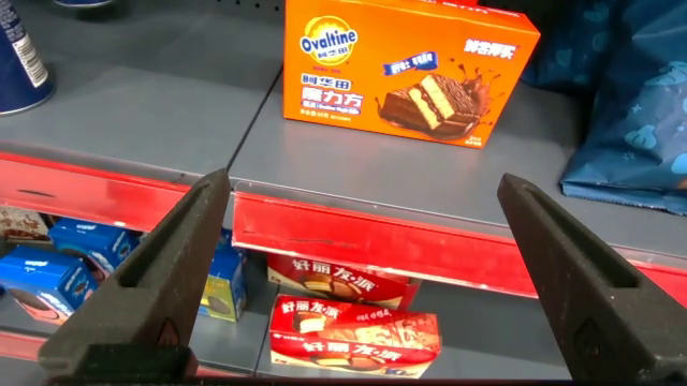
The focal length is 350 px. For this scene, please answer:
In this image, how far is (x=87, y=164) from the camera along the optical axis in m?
0.252

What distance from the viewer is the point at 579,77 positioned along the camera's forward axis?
0.378 metres

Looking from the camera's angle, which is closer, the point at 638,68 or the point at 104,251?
the point at 638,68

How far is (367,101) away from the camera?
289mm

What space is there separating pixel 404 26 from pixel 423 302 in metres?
0.578

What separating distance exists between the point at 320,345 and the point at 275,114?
0.359 meters

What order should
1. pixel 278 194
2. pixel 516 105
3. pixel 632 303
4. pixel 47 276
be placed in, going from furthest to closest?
pixel 47 276
pixel 516 105
pixel 278 194
pixel 632 303

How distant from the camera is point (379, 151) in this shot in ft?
0.964

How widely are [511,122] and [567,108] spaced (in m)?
0.091

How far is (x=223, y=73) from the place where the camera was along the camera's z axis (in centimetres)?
35.5

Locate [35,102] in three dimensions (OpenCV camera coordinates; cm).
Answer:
(-24.4, -7.2, 27.8)

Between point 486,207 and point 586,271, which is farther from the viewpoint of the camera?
point 486,207

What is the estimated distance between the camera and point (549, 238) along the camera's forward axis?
0.094 m

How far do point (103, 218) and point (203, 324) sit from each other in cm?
40.1

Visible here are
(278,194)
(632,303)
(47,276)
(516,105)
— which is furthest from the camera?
(47,276)

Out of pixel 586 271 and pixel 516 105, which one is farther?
pixel 516 105

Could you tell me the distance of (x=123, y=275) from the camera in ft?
0.249

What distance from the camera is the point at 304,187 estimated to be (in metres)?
0.254

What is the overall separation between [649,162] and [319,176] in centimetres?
24.7

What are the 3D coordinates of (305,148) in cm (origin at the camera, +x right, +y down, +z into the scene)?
(-3.0, -3.6, 28.5)

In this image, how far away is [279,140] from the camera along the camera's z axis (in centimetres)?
28.8

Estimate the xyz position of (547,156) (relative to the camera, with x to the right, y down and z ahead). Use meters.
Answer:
(0.189, -0.034, 0.321)

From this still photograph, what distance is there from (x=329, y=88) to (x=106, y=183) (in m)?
0.180
